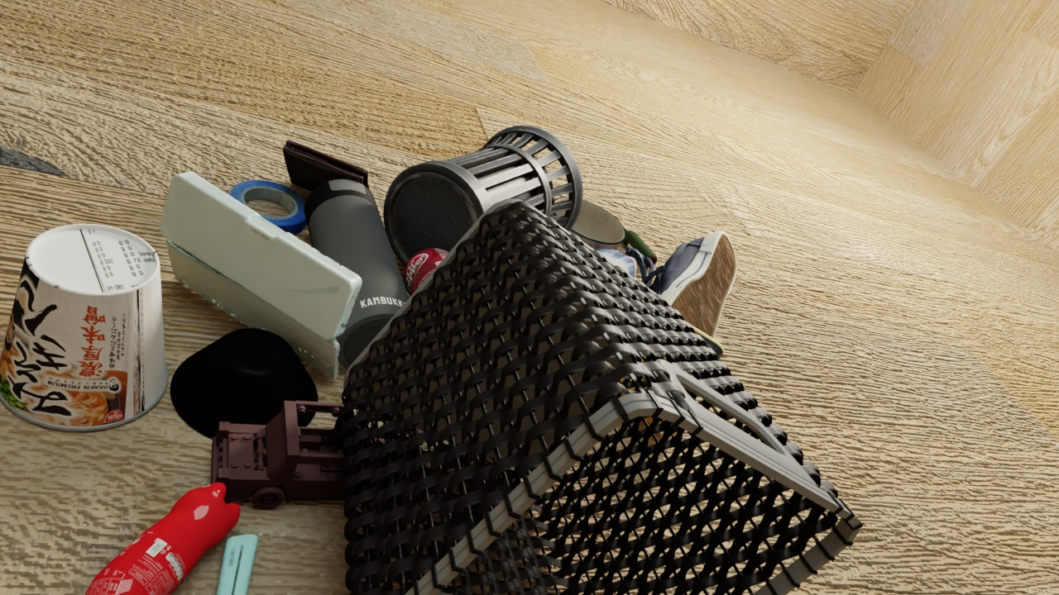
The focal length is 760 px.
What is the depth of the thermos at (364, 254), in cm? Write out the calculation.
Edges: (328, 180), (368, 344)
Actual size across the line of sight ~ 17.9 cm
Apparent size = sqrt((368 - 328)**2 + (344 - 180)**2) = 169 px
Depth = focal length * actual size / apparent size = 760 * 17.9 / 169 = 80.5 cm
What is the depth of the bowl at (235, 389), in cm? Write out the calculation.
Edges: (175, 410), (298, 355)
Actual size across the line of sight ~ 11.6 cm
Apparent size = sqrt((298 - 175)**2 + (410 - 355)**2) = 135 px
Depth = focal length * actual size / apparent size = 760 * 11.6 / 135 = 65.3 cm
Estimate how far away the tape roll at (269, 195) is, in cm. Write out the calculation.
Edges: (237, 184), (305, 227)
Actual size across the line of sight ~ 9.5 cm
Apparent size = sqrt((305 - 237)**2 + (227 - 184)**2) = 80 px
Depth = focal length * actual size / apparent size = 760 * 9.5 / 80 = 90.2 cm
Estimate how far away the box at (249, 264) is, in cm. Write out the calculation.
Edges: (163, 210), (345, 328)
Actual size across the line of sight ~ 19.6 cm
Apparent size = sqrt((345 - 163)**2 + (328 - 210)**2) = 217 px
Depth = focal length * actual size / apparent size = 760 * 19.6 / 217 = 68.6 cm
